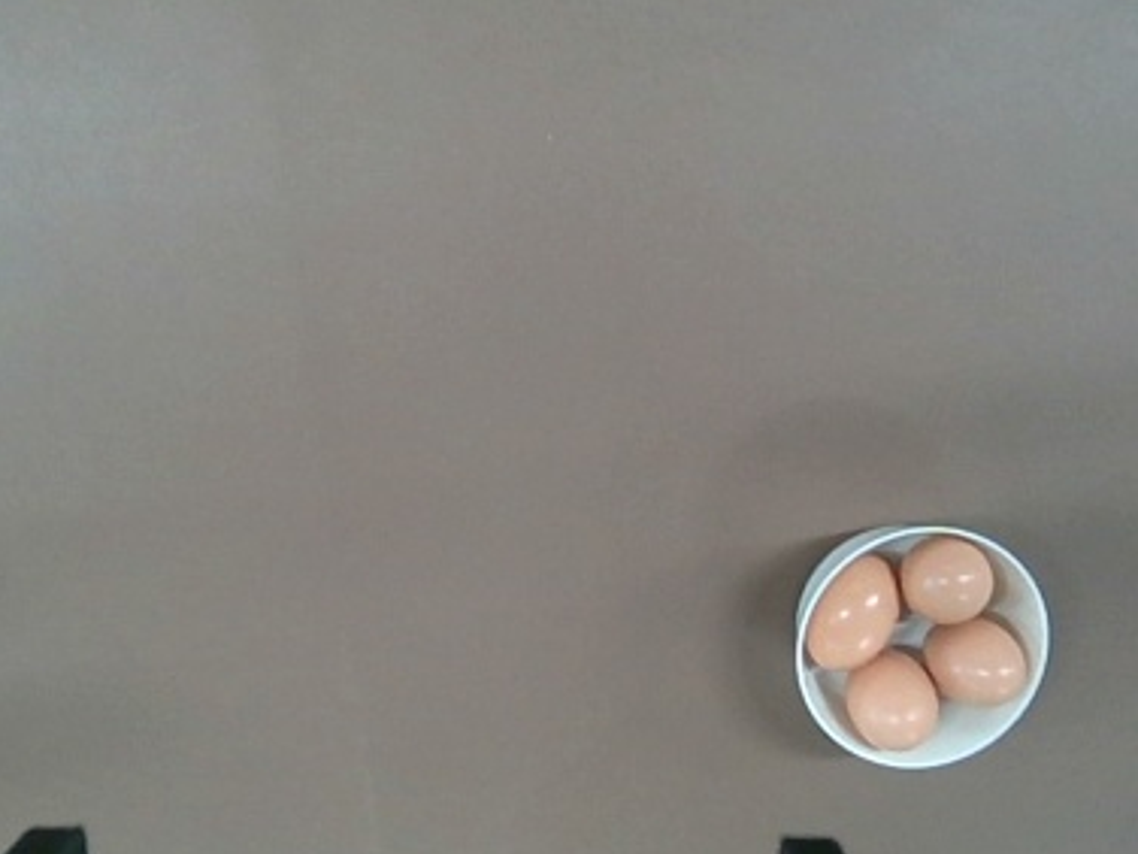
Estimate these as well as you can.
1. Cropping away the half of the image with the egg located at [855, 619], which half would be kept, right or left?
left
2. If the arm reached for the image centre instead of the bowl located at [970, 731], which way would it need to shift to reach the bowl located at [970, 731], left or right?
right
